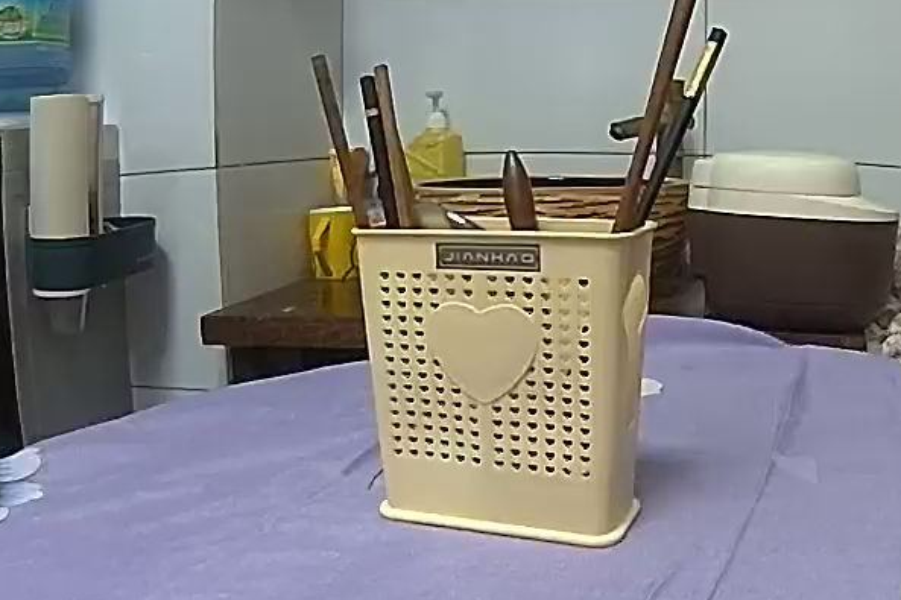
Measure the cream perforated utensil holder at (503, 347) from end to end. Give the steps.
Actual size ≈ 15.2 cm
Edge pixels: (503, 233), (506, 533)
Apparent size = √((506 - 503)² + (533 - 233)²) = 300 px
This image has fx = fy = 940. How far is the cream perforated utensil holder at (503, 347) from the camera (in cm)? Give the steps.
Depth = focal length × actual size / apparent size = 940 × 15.2 / 300 = 47.6 cm
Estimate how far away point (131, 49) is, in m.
1.08
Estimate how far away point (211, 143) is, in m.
1.10
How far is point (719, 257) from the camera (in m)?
0.97
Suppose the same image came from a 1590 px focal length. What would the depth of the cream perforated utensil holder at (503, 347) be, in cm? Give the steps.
Depth = focal length × actual size / apparent size = 1590 × 15.2 / 300 = 80.6 cm
